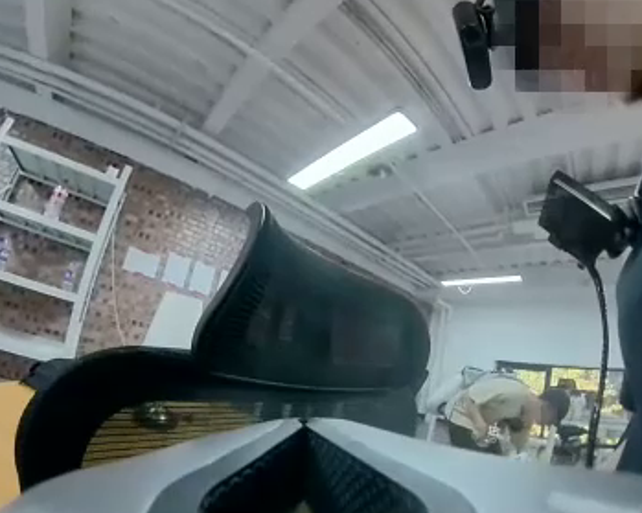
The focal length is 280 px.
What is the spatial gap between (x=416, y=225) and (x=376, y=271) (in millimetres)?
970

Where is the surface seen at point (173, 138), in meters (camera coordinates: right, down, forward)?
(-1.321, -1.106, 2.253)

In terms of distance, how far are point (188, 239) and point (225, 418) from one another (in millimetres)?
2699

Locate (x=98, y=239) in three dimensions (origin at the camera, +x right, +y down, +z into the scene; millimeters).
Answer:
(-1477, -137, 1525)

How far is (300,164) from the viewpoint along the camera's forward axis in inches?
118.99

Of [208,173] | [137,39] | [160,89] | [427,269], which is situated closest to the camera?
[137,39]

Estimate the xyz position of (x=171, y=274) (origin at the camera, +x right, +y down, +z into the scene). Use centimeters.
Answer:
(-141.4, 16.2, 241.1)

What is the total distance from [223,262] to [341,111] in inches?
72.74

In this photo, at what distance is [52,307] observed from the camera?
65.52 inches

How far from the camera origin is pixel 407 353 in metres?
0.36

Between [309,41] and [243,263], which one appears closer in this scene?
[243,263]

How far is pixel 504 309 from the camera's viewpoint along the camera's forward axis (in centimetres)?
423.4

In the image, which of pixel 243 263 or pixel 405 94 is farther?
pixel 405 94

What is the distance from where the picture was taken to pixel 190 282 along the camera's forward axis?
2.52m

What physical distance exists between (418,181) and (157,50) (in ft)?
8.46

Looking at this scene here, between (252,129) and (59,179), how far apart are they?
1806mm

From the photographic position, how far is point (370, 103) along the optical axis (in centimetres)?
215.6

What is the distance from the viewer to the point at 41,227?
1.57 m

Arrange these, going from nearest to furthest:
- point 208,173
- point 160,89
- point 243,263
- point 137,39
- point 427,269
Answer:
point 243,263
point 137,39
point 160,89
point 208,173
point 427,269

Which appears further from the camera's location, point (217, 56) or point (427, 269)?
point (427, 269)

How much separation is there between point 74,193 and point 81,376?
9.011 ft

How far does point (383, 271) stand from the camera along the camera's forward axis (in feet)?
14.24

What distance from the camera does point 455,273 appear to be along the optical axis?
448.6cm
